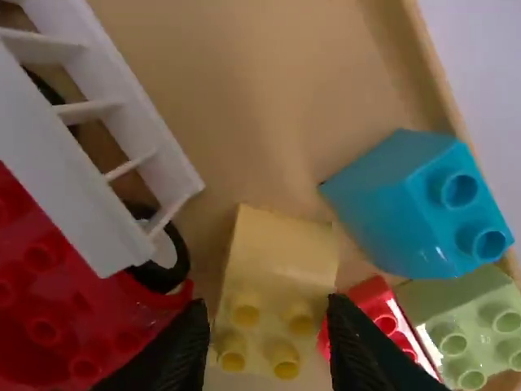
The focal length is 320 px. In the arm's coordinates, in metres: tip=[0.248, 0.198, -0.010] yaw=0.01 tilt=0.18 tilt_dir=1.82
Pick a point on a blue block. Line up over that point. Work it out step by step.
Blue block: pixel (407, 204)
Spot straight below the gripper: (269, 313)
Error right in the image ≈ 0.033 m
Error up in the image ≈ 0.038 m
Image right, in the arm's axes = (cos(yaw), sin(yaw)) = (cos(0.01), sin(0.01)) = (1.000, 0.010)
Image up, in the arm's axes = (-sin(yaw), cos(yaw)) = (-0.010, 1.000)
Move = error right * image right + error up * image up = 0.033 * (1.000, 0.010) + 0.038 * (-0.010, 1.000) = (0.033, 0.038) m
Goal = tip + move = (0.248, 0.198) + (0.033, 0.038) = (0.281, 0.236) m
Length of the move = sqrt(0.033^2 + 0.038^2) = 0.050 m
Lined up to begin with (within 0.02 m)? 0.050 >= 0.02, so no
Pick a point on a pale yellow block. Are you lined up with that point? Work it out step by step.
Pale yellow block: pixel (281, 253)
Spot straight below the gripper: (269, 313)
Error right in the image ≈ 0.003 m
Error up in the image ≈ 0.020 m
Image right, in the arm's axes = (cos(yaw), sin(yaw)) = (cos(0.01), sin(0.01)) = (1.000, 0.010)
Image up, in the arm's axes = (-sin(yaw), cos(yaw)) = (-0.010, 1.000)
Move = error right * image right + error up * image up = 0.003 * (1.000, 0.010) + 0.020 * (-0.010, 1.000) = (0.003, 0.020) m
Goal = tip + move = (0.248, 0.198) + (0.003, 0.020) = (0.251, 0.218) m
Length of the move = sqrt(0.003^2 + 0.020^2) = 0.02022 m
Lined up (within 0.02 m)? 0.02022 >= 0.02, so no
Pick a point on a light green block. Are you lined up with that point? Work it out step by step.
Light green block: pixel (468, 318)
Spot straight below the gripper: (269, 313)
Error right in the image ≈ 0.061 m
Error up in the image ≈ -0.003 m
Image right, in the arm's axes = (cos(yaw), sin(yaw)) = (cos(0.01), sin(0.01)) = (1.000, 0.010)
Image up, in the arm's axes = (-sin(yaw), cos(yaw)) = (-0.010, 1.000)
Move = error right * image right + error up * image up = 0.061 * (1.000, 0.010) + (-0.003) * (-0.010, 1.000) = (0.061, -0.002) m
Goal = tip + move = (0.248, 0.198) + (0.061, -0.002) = (0.309, 0.196) m
Length of the move = sqrt(0.061^2 + (-0.002)^2) = 0.061 m
Lined up (within 0.02 m)? 0.061 >= 0.02, so no
